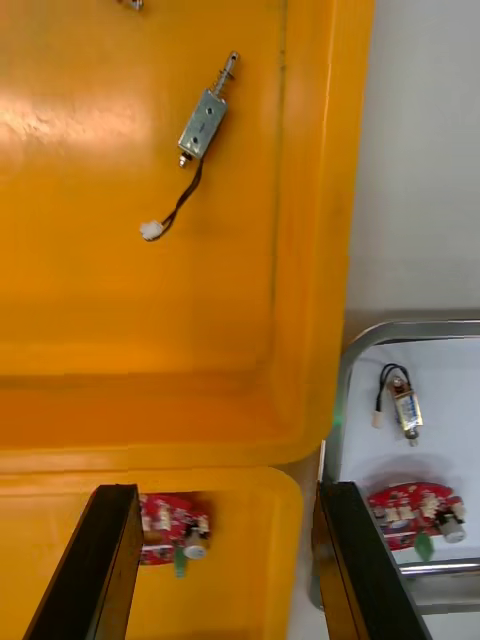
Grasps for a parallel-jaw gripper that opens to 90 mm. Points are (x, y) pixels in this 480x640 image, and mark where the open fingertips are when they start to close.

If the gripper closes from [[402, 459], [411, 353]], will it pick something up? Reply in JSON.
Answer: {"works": true}

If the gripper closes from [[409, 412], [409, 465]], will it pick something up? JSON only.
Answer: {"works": false, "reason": "finger_hits_object"}

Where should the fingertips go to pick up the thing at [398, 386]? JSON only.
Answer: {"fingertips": [[374, 415], [427, 402]]}

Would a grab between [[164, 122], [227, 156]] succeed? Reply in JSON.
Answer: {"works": true}

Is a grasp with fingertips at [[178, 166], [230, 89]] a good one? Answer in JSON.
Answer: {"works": true}

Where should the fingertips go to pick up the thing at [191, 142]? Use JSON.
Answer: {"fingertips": [[171, 108], [232, 145]]}

